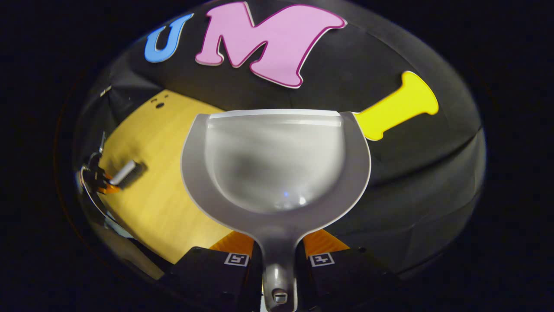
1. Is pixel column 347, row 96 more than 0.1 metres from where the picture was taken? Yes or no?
yes
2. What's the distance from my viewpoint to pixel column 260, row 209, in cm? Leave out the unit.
14.8
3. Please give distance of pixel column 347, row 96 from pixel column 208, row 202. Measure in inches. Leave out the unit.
14.3
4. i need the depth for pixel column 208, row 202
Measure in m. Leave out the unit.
0.121
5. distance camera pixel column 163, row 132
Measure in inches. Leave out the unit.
17.6
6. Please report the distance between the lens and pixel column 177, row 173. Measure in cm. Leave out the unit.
39.9
